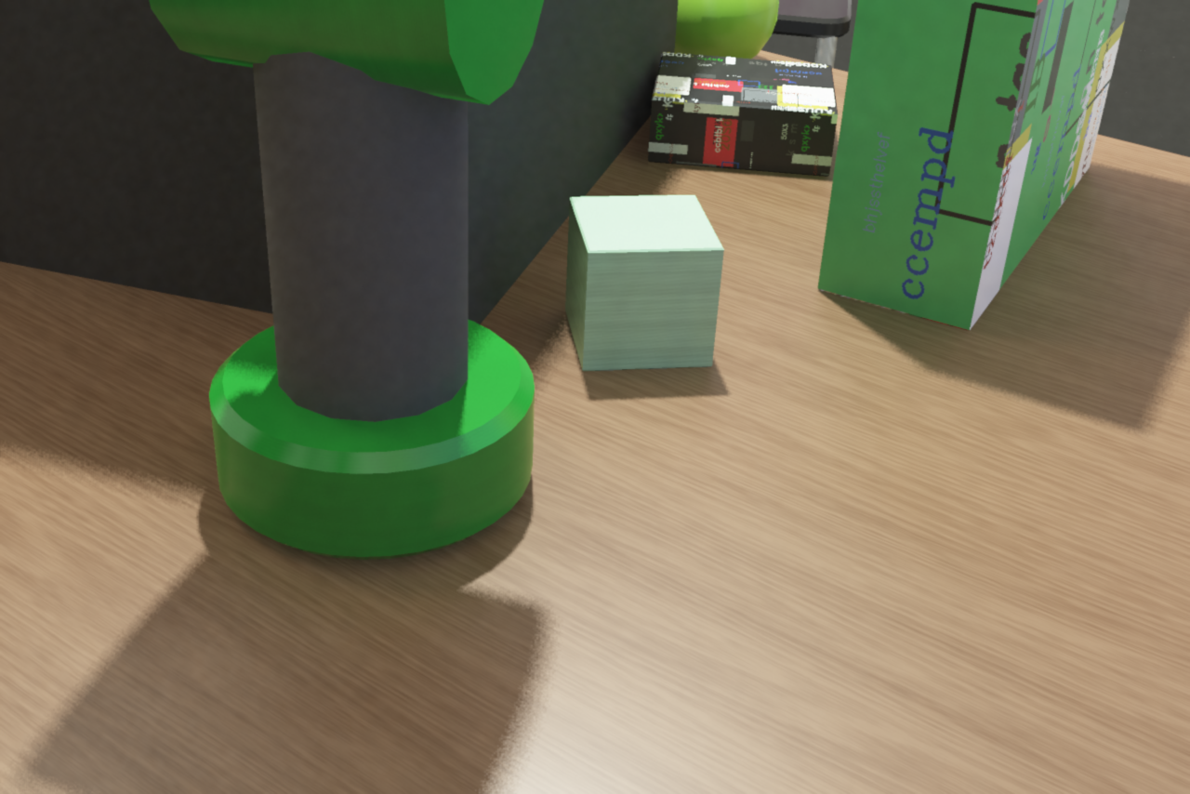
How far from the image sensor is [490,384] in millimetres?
400

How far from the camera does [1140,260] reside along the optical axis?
0.58 m

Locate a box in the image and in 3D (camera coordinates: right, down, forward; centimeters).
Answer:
[743, 114], at (6.6, -12.6, 63.0)

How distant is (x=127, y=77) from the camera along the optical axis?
47.3cm

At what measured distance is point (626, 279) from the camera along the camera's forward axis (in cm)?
46.2

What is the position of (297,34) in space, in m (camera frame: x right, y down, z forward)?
(-0.068, -0.083, 0.323)

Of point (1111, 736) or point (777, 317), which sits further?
point (777, 317)

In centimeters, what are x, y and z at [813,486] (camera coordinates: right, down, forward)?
(6.6, 2.7, 42.5)

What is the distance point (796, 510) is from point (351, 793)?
16.1cm

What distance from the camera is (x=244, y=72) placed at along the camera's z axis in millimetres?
459

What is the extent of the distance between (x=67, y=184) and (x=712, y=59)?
12.52 inches

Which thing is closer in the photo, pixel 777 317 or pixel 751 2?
pixel 777 317

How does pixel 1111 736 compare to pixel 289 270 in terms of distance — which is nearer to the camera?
pixel 1111 736

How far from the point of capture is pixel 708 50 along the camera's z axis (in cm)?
73.0

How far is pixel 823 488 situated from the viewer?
1.393ft

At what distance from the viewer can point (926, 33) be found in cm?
47.6

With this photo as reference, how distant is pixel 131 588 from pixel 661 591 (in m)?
0.14

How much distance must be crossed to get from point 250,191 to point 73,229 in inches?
3.09
